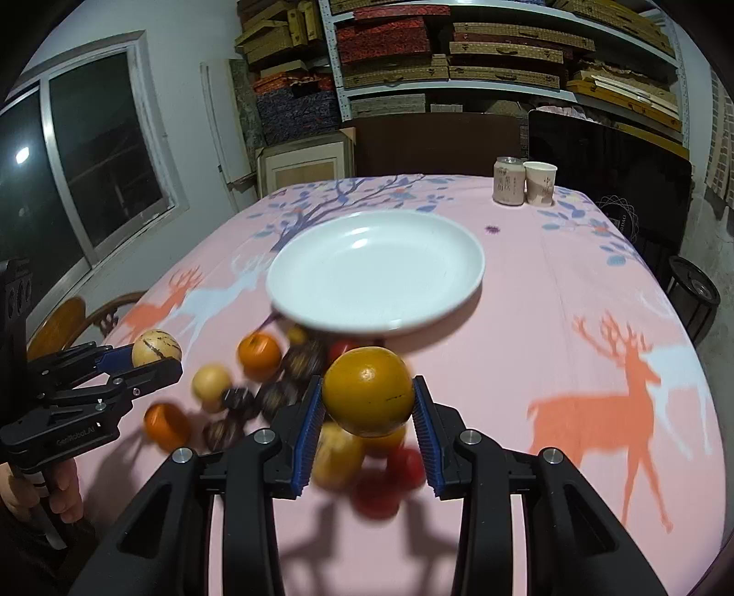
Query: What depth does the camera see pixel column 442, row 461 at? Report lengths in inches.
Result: 2.6 inches
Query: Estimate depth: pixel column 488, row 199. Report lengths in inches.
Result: 20.1 inches
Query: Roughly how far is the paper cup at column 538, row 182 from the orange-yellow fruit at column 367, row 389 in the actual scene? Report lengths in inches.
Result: 21.3 inches
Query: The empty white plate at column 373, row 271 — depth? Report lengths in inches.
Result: 13.8 inches
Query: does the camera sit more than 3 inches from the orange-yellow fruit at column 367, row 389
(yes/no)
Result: Yes
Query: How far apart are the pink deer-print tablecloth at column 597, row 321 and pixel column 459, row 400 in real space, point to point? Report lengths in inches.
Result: 7.4 inches
